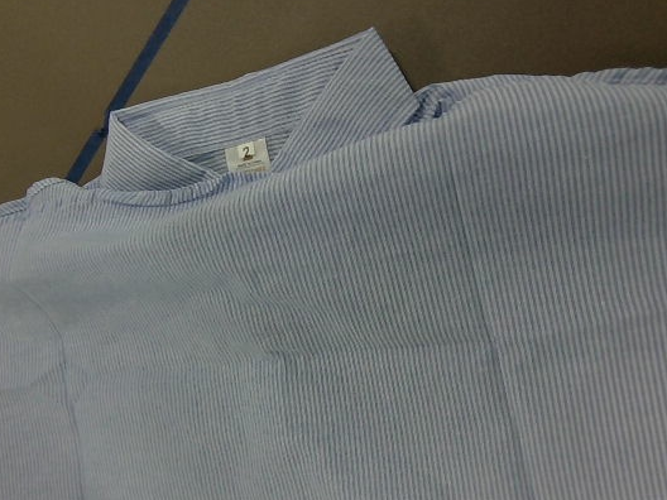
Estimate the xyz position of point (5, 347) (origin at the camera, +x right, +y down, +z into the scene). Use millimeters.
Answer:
(-217, 65, 381)

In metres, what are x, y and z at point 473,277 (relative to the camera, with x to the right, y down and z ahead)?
(0.062, 0.012, 0.263)

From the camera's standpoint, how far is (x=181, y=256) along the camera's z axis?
0.31 meters

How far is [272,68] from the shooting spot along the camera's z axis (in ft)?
1.02

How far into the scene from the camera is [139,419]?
34.7cm

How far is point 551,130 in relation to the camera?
0.777 ft

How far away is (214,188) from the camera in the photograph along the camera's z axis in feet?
1.02

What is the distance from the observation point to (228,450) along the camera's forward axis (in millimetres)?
317

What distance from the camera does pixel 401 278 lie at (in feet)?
0.89

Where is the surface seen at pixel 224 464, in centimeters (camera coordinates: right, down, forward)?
(-5.9, 11.6, 31.8)

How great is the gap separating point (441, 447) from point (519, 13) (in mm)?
207

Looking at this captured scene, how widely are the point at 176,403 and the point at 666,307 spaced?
25.3 cm

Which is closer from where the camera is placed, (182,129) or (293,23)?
(293,23)

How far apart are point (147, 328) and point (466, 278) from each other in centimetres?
19.0

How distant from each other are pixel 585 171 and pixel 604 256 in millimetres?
39

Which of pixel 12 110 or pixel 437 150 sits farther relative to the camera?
pixel 12 110

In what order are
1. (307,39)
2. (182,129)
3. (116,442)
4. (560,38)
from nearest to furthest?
1. (560,38)
2. (307,39)
3. (182,129)
4. (116,442)

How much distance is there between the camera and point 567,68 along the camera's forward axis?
269mm

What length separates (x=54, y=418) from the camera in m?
0.37

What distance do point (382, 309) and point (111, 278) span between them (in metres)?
0.17

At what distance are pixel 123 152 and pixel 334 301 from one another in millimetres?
156

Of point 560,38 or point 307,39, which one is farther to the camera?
point 307,39

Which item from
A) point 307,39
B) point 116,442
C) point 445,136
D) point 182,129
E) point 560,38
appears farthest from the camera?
point 116,442
